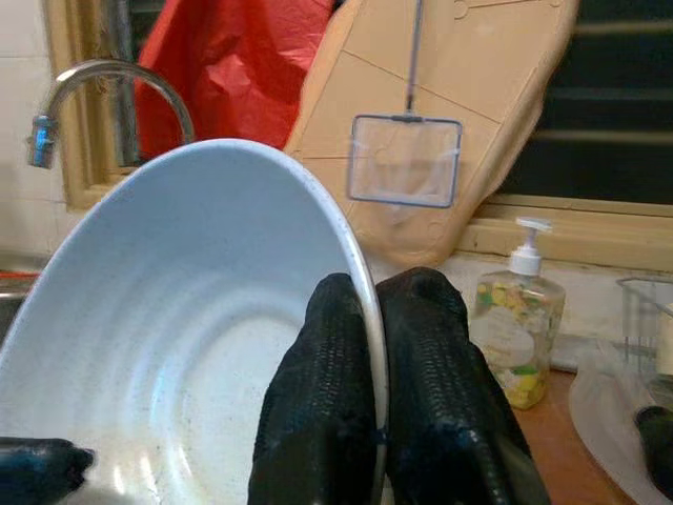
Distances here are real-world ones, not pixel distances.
Euclidean pixel column 39, row 488–pixel column 297, row 130 ... 19.4 inches.
farther one between pixel column 623, row 419 and pixel column 35, row 451 ... Pixel column 623, row 419.
nearest pick (pixel column 138, row 392, pixel column 297, row 130) ... Pixel column 138, row 392.
depth to pixel column 39, row 488 ... 5.5 inches.
deeper object, pixel column 99, row 460 vs pixel column 559, row 446 ... Pixel column 559, row 446.
direct distance pixel column 35, row 451–pixel column 138, row 392 ... 1.6 inches.
